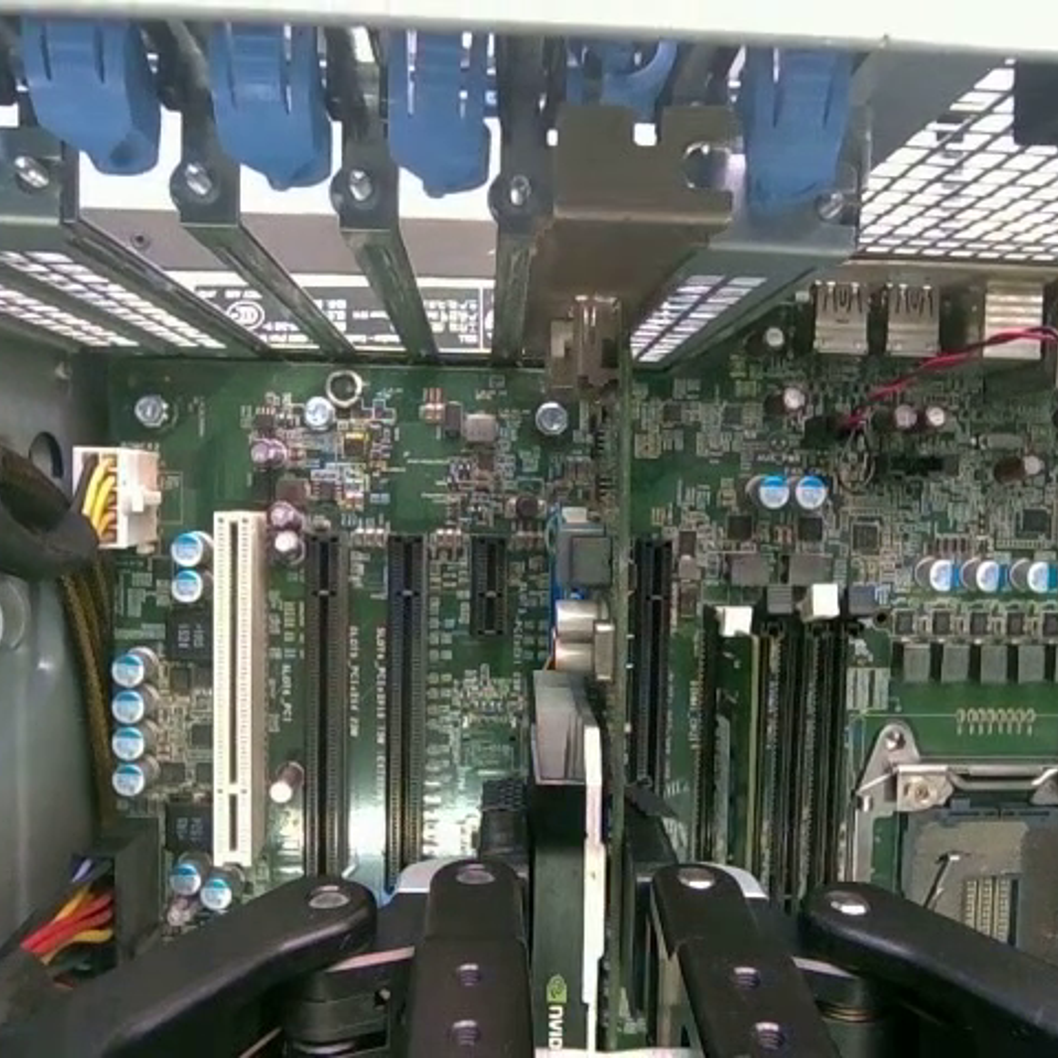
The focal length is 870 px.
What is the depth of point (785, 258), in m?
0.12
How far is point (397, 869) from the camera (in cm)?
22.2
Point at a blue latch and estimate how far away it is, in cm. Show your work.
Position in the image: (267, 100)
Edges: (216, 112), (323, 98)
Span in pixels = √((323 - 216)² + (112 - 98)²) = 108 px
Real span ≈ 1.2 cm
Distance = focal length · real span / span in pixels = 870 · 1.2 / 108 = 9.7 cm
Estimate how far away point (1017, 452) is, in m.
0.23
